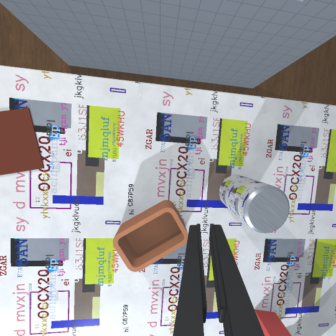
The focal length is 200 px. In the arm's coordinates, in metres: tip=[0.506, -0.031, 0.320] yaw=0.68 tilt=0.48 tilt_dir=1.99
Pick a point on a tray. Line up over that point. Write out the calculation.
Tray: pixel (151, 236)
Spot straight below the gripper: (174, 175)
Gap right in the picture ≈ -0.045 m
Gap up in the picture ≈ -0.111 m
Picture right, in the arm's axes = (cos(yaw), sin(yaw)) = (cos(0.68), sin(0.68)) = (0.778, 0.629)
Picture up, in the arm's axes = (-sin(yaw), cos(yaw)) = (-0.629, 0.778)
Move = gap right × picture right + gap up × picture up = -0.045 × (0.778, 0.629) + (-0.111) × (-0.629, 0.778) = (0.035, -0.115) m
New position = tip + move = (0.506, -0.031) + (0.035, -0.115) = (0.541, -0.146) m
Length of the move = √(0.035² + (-0.115)²) = 0.120 m
Lined up already (within 0.02 m)? 0.120 ≥ 0.02, so no
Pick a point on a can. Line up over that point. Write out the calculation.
Can: pixel (255, 203)
Spot straight below the gripper: (174, 175)
Gap right in the picture ≈ 0.098 m
Gap up in the picture ≈ -0.024 m
Picture right, in the arm's axes = (cos(yaw), sin(yaw)) = (cos(0.68), sin(0.68)) = (0.778, 0.629)
Picture up, in the arm's axes = (-sin(yaw), cos(yaw)) = (-0.629, 0.778)
Move = gap right × picture right + gap up × picture up = 0.098 × (0.778, 0.629) + (-0.024) × (-0.629, 0.778) = (0.091, 0.043) m
New position = tip + move = (0.506, -0.031) + (0.091, 0.043) = (0.597, 0.012) m
Length of the move = √(0.091² + 0.043²) = 0.101 m
Lined up already (within 0.02 m)? 0.101 ≥ 0.02, so no
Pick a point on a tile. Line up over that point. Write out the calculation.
Tile: pixel (2, 142)
Spot straight below the gripper: (174, 175)
Gap right in the picture ≈ -0.272 m
Gap up in the picture ≈ 0.062 m
Picture right, in the arm's axes = (cos(yaw), sin(yaw)) = (cos(0.68), sin(0.68)) = (0.778, 0.629)
Picture up, in the arm's axes = (-sin(yaw), cos(yaw)) = (-0.629, 0.778)
Move = gap right × picture right + gap up × picture up = -0.272 × (0.778, 0.629) + 0.062 × (-0.629, 0.778) = (-0.251, -0.123) m
New position = tip + move = (0.506, -0.031) + (-0.251, -0.123) = (0.255, -0.154) m
Length of the move = √((-0.251)² + (-0.123)²) = 0.280 m
Lined up already (within 0.02 m)? 0.280 ≥ 0.02, so no
